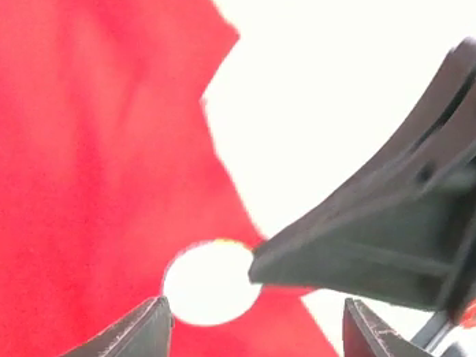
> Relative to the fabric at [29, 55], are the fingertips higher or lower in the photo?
lower
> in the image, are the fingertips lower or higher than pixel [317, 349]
higher
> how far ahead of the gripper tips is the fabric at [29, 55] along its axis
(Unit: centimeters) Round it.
around 27 cm
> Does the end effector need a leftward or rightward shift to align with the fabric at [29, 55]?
left
